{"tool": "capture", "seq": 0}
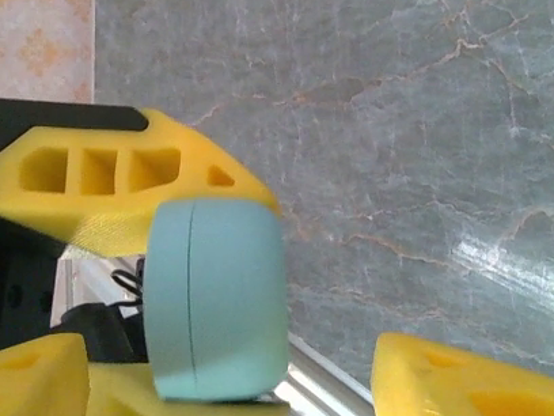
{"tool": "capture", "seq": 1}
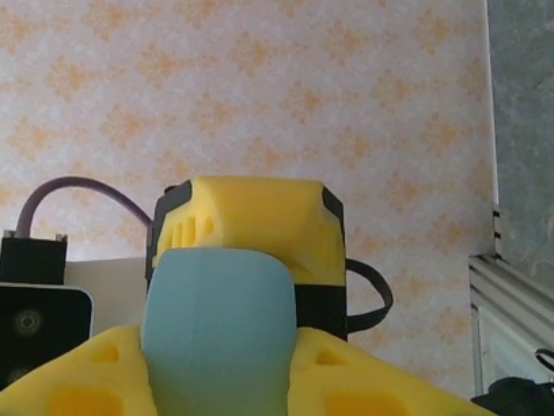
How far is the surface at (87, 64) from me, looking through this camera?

26.2 inches

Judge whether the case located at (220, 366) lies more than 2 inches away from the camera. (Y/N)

Y

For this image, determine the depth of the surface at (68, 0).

25.3 inches

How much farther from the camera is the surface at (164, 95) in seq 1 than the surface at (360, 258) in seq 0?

12.5 inches

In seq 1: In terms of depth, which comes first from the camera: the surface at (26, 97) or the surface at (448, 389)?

the surface at (26, 97)

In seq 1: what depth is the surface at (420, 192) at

30.2 inches

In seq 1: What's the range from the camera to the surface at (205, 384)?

3.0 inches

